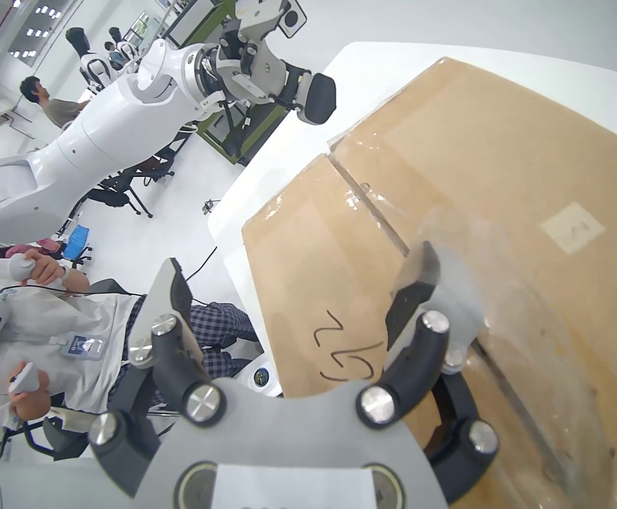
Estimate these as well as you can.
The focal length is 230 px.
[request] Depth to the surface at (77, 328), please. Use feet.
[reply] about 2.2 ft
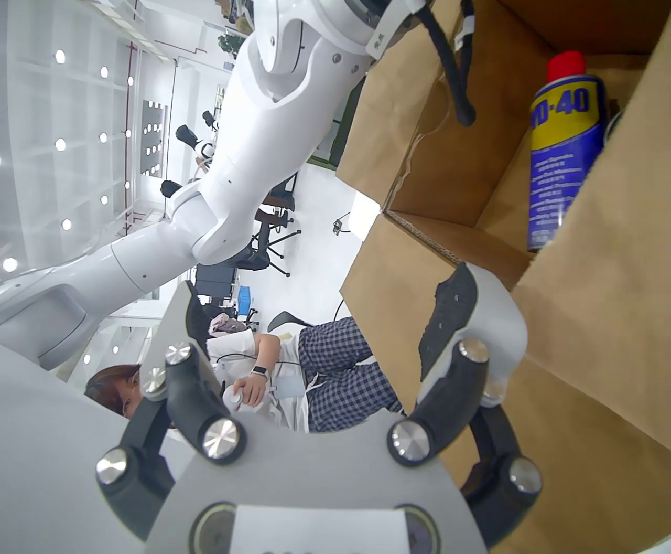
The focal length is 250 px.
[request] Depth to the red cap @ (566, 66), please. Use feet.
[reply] about 0.7 ft
